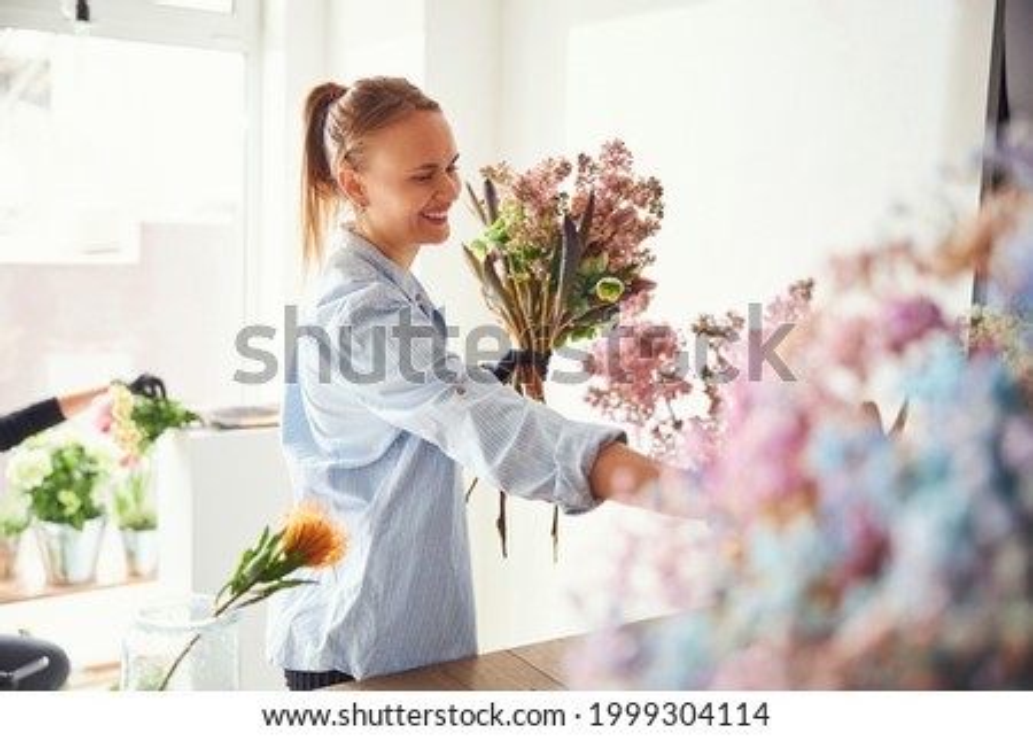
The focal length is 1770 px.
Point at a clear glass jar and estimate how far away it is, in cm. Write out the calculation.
Pixel: (182, 648)
Opposite edges: (122, 653), (239, 641)
Apparent size = sqrt((239 - 122)^2 + (653 - 641)^2) = 118 px
Physical size: about 14.4 cm
Depth = focal length * physical size / apparent size = 1770 * 14.4 / 118 = 216.0 cm
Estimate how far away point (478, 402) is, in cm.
224.3
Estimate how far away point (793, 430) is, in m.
1.488
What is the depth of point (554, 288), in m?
2.546
